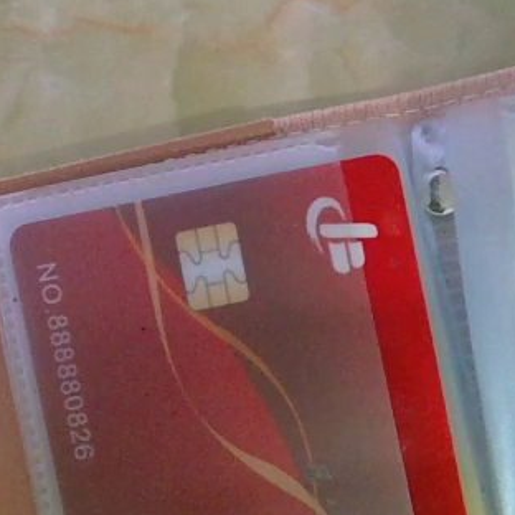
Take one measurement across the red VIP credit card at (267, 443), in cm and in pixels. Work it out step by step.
True size ≈ 5.5 cm
Edges: (54, 485), (445, 410)
Size in the image = √((445 - 54)² + (485 - 410)²) = 398 px
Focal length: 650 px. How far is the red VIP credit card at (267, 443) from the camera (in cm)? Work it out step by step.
Depth = focal length · true size / size in the image = 650 · 5.5 / 398 = 9.0 cm
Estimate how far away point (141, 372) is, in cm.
8.8
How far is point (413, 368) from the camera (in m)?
0.089
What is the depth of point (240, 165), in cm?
8.9
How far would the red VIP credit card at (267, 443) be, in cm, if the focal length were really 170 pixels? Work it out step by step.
Depth = focal length · true size / size in the image = 170 · 5.5 / 398 = 2.3 cm
